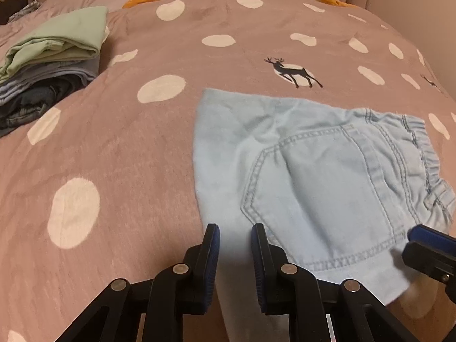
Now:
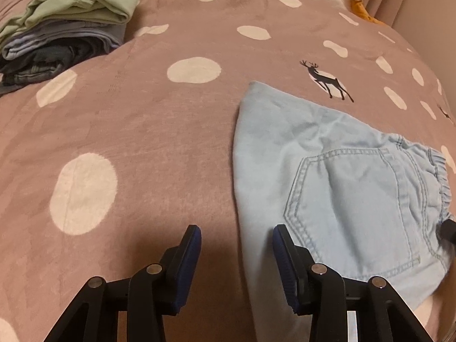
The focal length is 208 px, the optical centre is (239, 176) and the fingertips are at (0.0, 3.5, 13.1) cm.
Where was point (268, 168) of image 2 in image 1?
[225, 168]
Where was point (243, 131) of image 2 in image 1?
[199, 138]
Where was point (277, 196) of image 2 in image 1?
[235, 191]
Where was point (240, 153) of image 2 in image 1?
[198, 158]
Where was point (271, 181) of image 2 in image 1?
[228, 179]
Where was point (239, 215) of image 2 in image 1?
[201, 213]
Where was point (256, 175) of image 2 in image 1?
[213, 175]
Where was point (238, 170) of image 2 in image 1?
[197, 173]
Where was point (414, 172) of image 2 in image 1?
[385, 142]
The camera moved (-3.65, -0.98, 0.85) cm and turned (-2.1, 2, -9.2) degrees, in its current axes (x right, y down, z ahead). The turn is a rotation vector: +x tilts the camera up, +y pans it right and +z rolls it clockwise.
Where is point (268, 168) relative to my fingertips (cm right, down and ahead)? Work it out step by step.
Same point in image 1: (225, 168)
Lens distortion: small
Corrected for the turn = (225, 168) rotated by (2.1, -2, 9.2) degrees = (220, 158)
Shift in x = 220 − 268 = -48 px
Pixels from centre = 220 − 239 = -19 px
Depth = (focal length × move right − pixels from centre × move ahead) ÷ shift = (208 × (-3.65) − (-19) × 0.85) ÷ (-48) = (-759.2 − (-16.15)) ÷ (-48) = -743.05 ÷ (-48) = 15.5 cm
Right of the camera = (x − centre x) × depth ÷ focal length = (268 − 239) × 15.5 ÷ 208 = 2.2 cm
Down from the camera = (y − centre y) × depth ÷ focal length = (168 − 176) × 15.5 ÷ 208 = -0.6 cm
Offset = (right, down, depth) − fingertips = (2.2, -0.6, 15.5) − (0.0, 3.5, 13.1) = (2.2, -4.1, 2.4) cm
Would the fingertips close on that exact spot? no
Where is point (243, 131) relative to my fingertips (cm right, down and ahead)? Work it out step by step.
Same point in image 1: (199, 138)
Lens distortion: small
Corrected for the turn = (199, 138) rotated by (2.1, -2, 9.2) degrees = (198, 123)
Shift in x = 198 − 243 = -45 px
Pixels from centre = 198 − 239 = -41 px
Depth = (focal length × move right − pixels from centre × move ahead) ÷ shift = (208 × (-3.65) − (-41) × 0.85) ÷ (-45) = (-759.2 − (-34.85)) ÷ (-45) = -724.35 ÷ (-45) = 16.1 cm
Right of the camera = (x − centre x) × depth ÷ focal length = (243 − 239) × 16.1 ÷ 208 = 0.3 cm
Down from the camera = (y − centre y) × depth ÷ focal length = (131 − 176) × 16.1 ÷ 208 = -3.5 cm
Offset = (right, down, depth) − fingertips = (0.3, -3.5, 16.1) − (0.0, 3.5, 13.1) = (0.3, -7.0, 3.0) cm
Would the fingertips close on that exact spot? no
